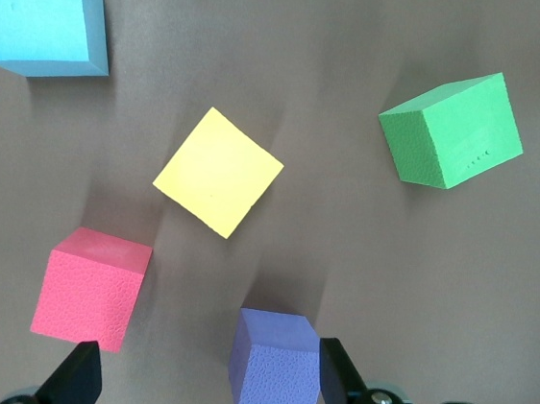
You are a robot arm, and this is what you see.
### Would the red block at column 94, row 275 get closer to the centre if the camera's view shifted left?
Yes.

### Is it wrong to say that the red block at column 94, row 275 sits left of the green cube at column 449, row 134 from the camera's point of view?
No.

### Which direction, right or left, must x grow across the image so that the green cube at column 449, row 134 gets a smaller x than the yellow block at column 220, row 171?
Left.

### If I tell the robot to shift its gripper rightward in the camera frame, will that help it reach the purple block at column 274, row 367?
Yes.

